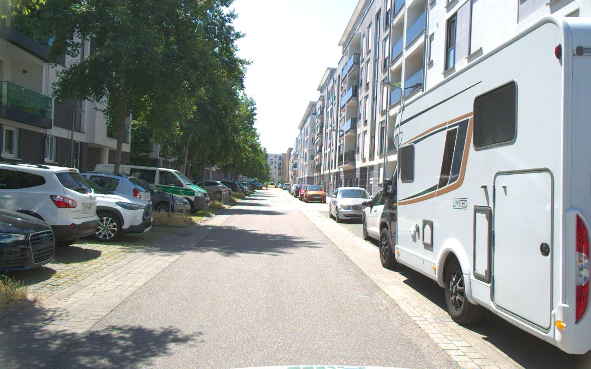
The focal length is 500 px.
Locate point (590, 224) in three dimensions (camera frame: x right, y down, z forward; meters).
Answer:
(2.07, 0.29, 3.54)

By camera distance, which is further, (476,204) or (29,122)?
(29,122)

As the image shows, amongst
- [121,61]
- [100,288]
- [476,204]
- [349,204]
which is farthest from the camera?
[349,204]

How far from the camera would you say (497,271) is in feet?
15.4

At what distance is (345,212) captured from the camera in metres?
20.2

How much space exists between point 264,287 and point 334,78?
59.2m

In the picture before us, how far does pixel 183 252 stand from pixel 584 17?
28.8ft

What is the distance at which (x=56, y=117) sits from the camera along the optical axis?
2411cm

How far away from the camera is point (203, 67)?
53.7ft

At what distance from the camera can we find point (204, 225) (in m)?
17.7

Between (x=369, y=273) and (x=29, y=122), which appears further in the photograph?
(x=29, y=122)

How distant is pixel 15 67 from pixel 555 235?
79.7ft

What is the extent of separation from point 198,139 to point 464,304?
2730 centimetres

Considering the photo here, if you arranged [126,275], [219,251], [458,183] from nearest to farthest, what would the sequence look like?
[458,183] < [126,275] < [219,251]

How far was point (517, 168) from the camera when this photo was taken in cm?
435

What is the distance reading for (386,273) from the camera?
342 inches

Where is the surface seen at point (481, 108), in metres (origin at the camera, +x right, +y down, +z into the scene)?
(1.92, -0.73, 5.24)

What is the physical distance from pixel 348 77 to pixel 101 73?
33846mm

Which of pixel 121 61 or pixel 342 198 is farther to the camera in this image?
pixel 342 198

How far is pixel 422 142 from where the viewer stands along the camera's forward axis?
22.9 feet

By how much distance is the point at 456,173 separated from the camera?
5623 mm

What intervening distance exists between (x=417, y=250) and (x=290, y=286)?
6.35ft

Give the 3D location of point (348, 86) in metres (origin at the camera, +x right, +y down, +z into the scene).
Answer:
(4.78, -8.87, 48.87)
